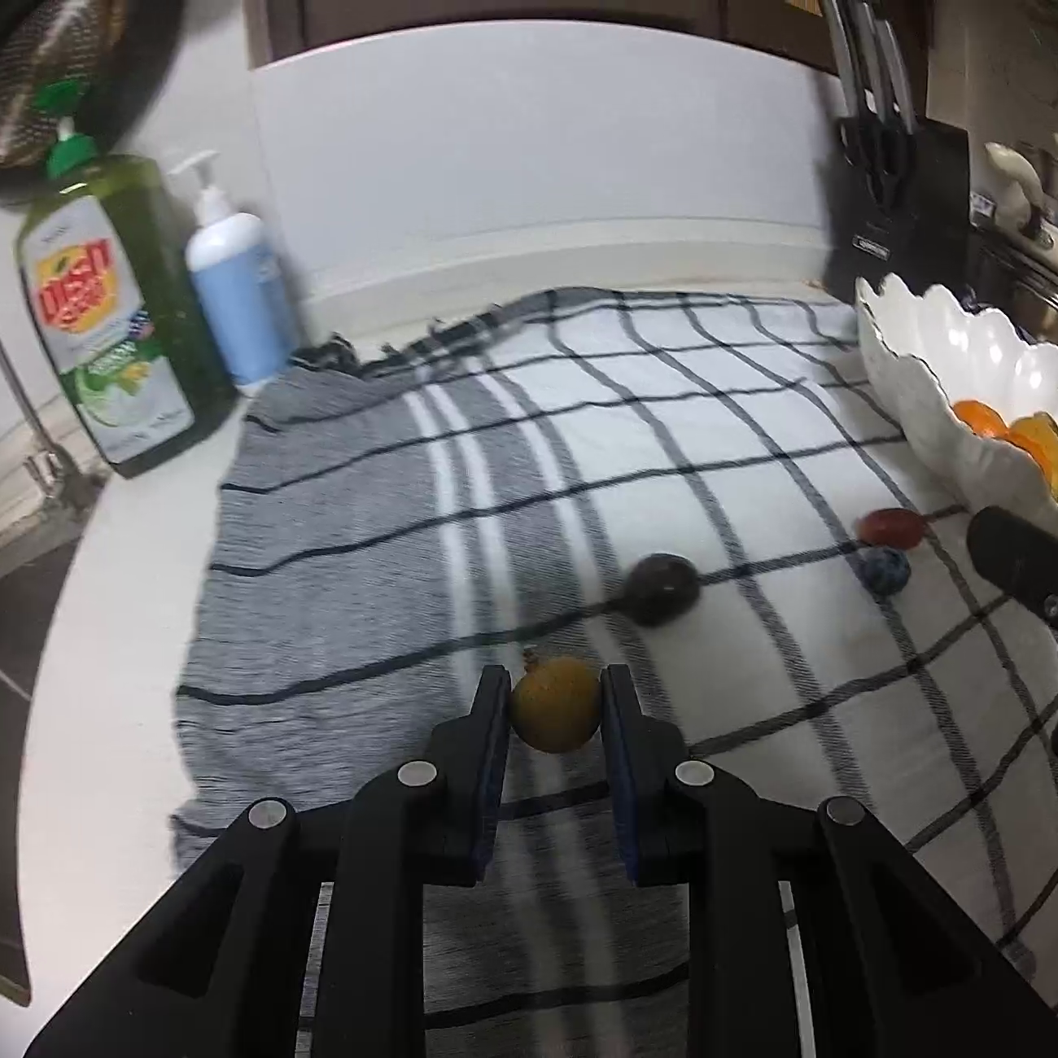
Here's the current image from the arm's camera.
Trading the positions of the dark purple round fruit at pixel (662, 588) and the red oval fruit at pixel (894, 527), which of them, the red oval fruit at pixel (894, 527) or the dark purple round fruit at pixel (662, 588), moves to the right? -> the dark purple round fruit
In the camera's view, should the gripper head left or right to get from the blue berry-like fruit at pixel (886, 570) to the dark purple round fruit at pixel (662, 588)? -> left
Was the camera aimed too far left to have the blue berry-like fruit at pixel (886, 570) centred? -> yes
